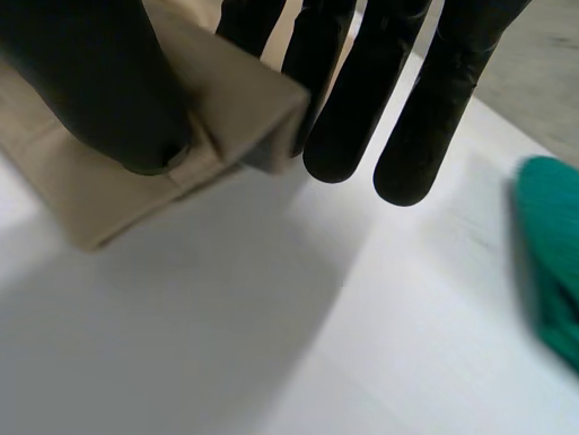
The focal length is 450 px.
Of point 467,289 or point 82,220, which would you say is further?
point 467,289

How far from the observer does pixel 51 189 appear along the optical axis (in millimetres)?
130

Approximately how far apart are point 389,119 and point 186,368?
25.6cm

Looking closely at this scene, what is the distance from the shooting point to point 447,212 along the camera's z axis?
10.46 inches

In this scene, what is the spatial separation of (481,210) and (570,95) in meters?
0.371

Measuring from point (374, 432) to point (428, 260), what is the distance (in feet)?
0.334

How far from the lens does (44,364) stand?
10.2 cm

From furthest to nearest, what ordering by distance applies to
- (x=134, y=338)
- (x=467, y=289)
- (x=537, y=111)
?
1. (x=537, y=111)
2. (x=467, y=289)
3. (x=134, y=338)

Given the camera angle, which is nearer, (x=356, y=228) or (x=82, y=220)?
(x=82, y=220)

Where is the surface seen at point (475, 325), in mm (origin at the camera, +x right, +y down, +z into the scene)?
(82, 48, 203)

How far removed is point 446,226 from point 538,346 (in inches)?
2.86

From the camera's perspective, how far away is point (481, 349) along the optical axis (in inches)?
7.62

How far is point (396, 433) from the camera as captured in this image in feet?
0.466

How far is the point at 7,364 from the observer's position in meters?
0.098

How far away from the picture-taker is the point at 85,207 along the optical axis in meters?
0.129

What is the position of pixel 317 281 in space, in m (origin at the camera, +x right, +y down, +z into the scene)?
(0.010, 0.024, 0.170)

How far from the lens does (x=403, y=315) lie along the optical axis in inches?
7.18

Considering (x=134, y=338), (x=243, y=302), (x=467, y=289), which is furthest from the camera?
(x=467, y=289)

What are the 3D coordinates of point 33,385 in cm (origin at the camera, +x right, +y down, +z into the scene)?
(-5.7, 3.8, 9.8)

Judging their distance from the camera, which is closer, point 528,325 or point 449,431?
point 449,431

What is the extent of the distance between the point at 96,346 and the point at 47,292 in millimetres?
20

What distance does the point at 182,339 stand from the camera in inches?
4.93

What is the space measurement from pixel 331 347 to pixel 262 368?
0.095ft
